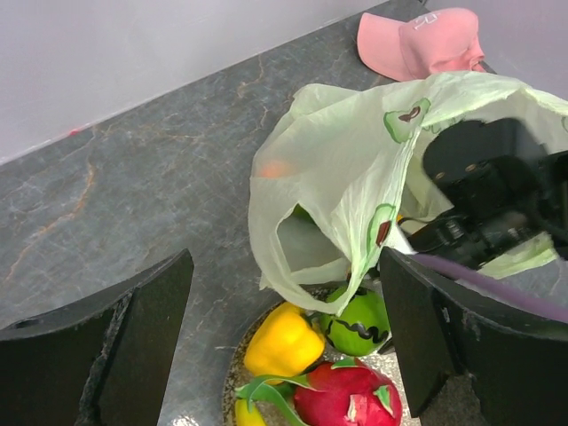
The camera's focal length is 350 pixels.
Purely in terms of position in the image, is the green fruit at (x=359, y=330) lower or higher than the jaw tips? lower
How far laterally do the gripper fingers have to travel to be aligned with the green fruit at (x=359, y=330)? right by 7.9 centimetres
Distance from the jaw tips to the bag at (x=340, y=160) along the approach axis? 18.5 centimetres
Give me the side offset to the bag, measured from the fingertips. right by 5.4 centimetres
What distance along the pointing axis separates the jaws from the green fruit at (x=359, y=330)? 6.2 centimetres
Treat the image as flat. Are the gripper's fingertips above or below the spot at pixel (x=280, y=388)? above
